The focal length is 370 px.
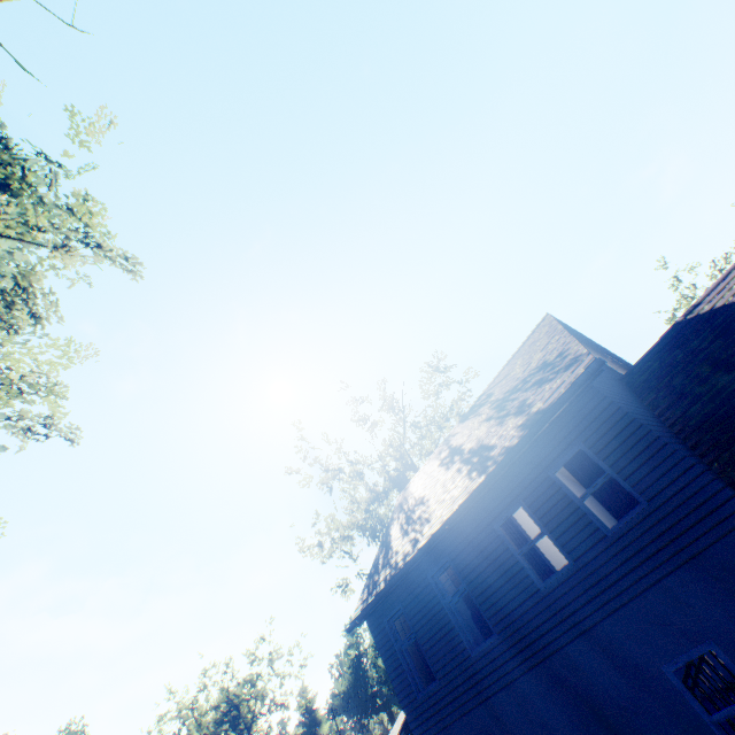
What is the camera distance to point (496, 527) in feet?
30.0

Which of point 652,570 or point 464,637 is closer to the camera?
point 652,570

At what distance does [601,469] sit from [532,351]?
544 cm

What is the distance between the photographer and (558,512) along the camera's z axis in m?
8.16

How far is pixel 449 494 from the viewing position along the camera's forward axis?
36.4 ft

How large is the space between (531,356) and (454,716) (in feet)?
33.7

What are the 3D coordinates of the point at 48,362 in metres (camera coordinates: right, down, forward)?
(-6.08, -0.10, 7.01)

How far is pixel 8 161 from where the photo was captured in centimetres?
705

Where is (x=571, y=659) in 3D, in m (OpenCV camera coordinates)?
(4.21, 6.04, 7.59)

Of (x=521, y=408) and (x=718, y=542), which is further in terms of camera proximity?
(x=521, y=408)

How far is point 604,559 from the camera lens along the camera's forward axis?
7.41 m

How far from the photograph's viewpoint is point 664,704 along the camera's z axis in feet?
21.2

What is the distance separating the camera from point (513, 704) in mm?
8305

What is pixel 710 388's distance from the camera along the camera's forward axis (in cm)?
829

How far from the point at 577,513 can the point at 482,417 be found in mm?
5478

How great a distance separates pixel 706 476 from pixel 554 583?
3.74 m

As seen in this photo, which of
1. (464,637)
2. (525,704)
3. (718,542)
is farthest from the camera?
(464,637)

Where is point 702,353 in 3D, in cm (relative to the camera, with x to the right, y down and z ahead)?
(843, -36, 926)

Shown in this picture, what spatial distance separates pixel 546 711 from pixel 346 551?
23.0 metres

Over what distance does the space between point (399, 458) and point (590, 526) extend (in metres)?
20.4

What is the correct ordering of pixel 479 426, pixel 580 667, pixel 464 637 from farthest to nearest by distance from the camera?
pixel 479 426
pixel 464 637
pixel 580 667

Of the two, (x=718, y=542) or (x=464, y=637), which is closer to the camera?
(x=718, y=542)

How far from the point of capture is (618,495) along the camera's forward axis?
7750 mm
